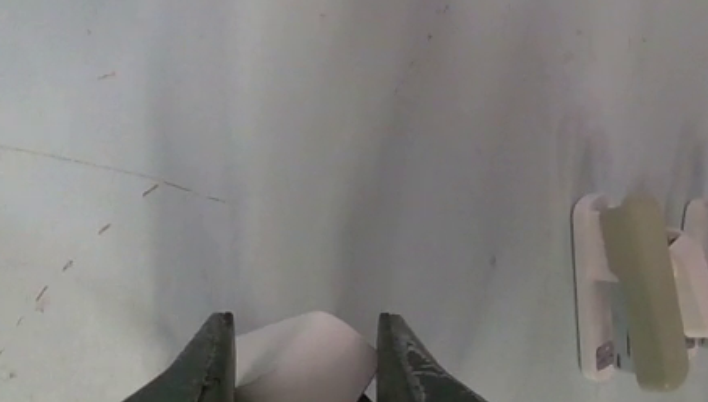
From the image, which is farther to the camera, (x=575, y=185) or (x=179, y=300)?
(x=575, y=185)

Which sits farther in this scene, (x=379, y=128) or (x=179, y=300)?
(x=379, y=128)

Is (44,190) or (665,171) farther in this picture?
(665,171)

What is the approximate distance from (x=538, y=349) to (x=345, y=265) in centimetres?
14.5

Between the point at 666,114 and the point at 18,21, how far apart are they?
382 millimetres

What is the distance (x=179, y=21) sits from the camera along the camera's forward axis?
225 mm

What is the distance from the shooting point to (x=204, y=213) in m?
0.23

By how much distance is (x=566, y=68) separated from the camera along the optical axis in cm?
37.0

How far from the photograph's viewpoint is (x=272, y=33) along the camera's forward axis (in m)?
0.25

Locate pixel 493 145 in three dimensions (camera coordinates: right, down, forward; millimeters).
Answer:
(65, -26, 334)

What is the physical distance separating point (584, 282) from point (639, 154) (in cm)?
9.4

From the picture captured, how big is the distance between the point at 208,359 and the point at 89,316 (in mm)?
114

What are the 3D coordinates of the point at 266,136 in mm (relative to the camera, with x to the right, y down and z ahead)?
(-32, -22, 249)

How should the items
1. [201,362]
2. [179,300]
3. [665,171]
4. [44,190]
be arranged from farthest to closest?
[665,171], [179,300], [44,190], [201,362]

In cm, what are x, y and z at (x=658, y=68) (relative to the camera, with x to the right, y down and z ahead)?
(18.4, -7.9, 43.5)

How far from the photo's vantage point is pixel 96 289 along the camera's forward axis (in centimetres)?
20.9

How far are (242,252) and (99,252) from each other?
0.169 feet

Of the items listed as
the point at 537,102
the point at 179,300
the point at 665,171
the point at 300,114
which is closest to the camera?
the point at 179,300

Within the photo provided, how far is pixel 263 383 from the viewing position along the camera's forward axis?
14.1 centimetres

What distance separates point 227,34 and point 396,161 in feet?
0.30

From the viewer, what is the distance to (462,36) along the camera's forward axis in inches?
12.42

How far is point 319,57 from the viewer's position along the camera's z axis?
0.26 m

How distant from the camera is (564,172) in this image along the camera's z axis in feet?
1.23
